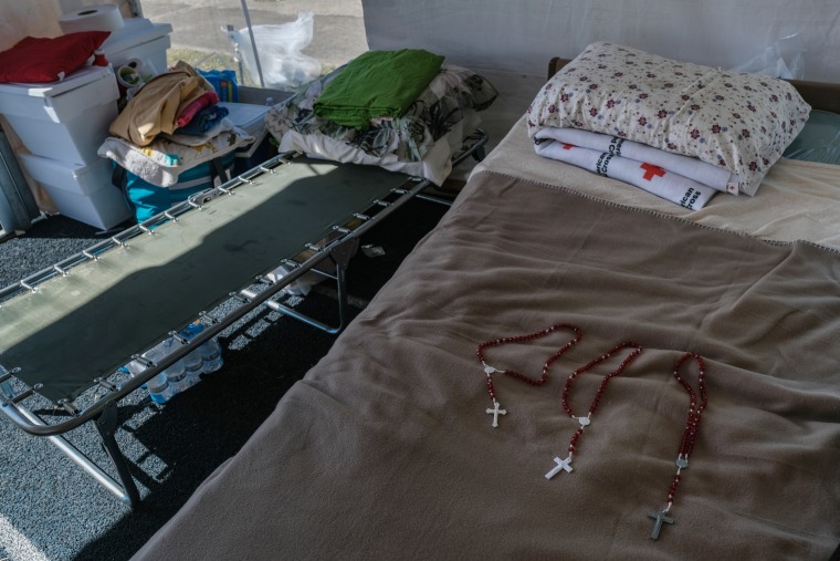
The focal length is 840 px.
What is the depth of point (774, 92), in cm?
213.8
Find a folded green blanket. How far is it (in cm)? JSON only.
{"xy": [377, 86], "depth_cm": 258.2}
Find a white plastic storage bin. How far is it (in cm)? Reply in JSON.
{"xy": [80, 189], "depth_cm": 283.1}
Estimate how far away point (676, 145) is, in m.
2.088
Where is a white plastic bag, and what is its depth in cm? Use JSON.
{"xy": [280, 53], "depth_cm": 332.0}
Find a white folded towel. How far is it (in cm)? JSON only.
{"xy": [648, 156], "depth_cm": 215.9}
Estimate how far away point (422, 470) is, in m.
1.541
